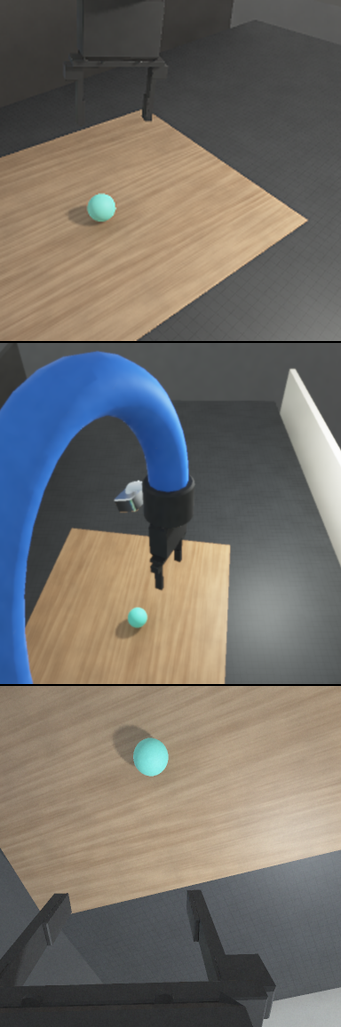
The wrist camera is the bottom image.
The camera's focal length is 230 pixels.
direct distance the ball at (150, 756)–pixel (153, 935): 28.4 centimetres
est. distance pixel (76, 831) to pixel (76, 737): 12.1 centimetres
the ball at (150, 756) depth from viewpoint: 24.4 centimetres
